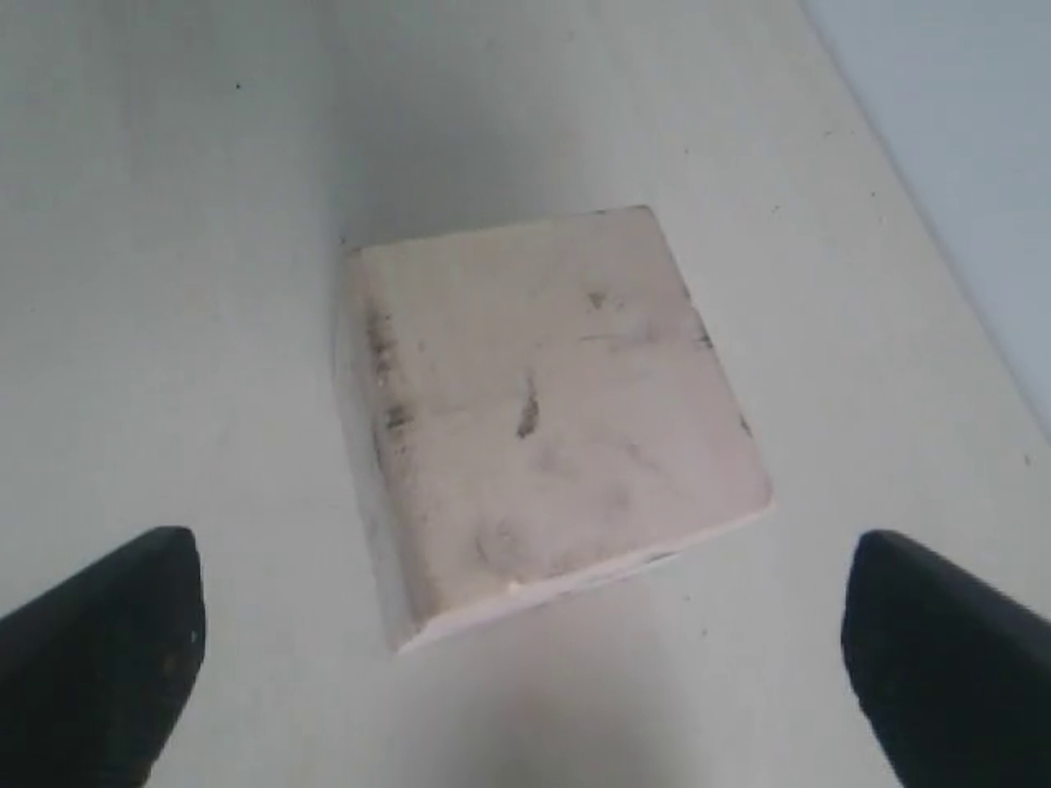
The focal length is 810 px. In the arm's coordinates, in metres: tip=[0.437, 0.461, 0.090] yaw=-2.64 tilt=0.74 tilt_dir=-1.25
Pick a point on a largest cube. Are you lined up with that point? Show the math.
Largest cube: at (550, 409)
Where the gripper would land if it went straight down: (487, 595)
Gap right in the image ~ 0.012 m
Gap up in the image ~ 0.037 m
Image right, in the arm's axes = (cos(yaw), sin(yaw)) = (cos(-2.64), sin(-2.64)) = (-0.877, -0.481)
Image up, in the arm's axes = (-sin(yaw), cos(yaw)) = (0.481, -0.877)
Move = gap right * image right + gap up * image up = 0.012 * (-0.877, -0.481) + 0.037 * (0.481, -0.877) = (0.007, -0.038) m
Target = tip + move = (0.437, 0.461) + (0.007, -0.038) = (0.444, 0.423) m
Distance to move = sqrt(0.007**2 + (-0.038)**2) = 0.039 m
Lined up (within 0.02 m)? 0.039 >= 0.02, so no
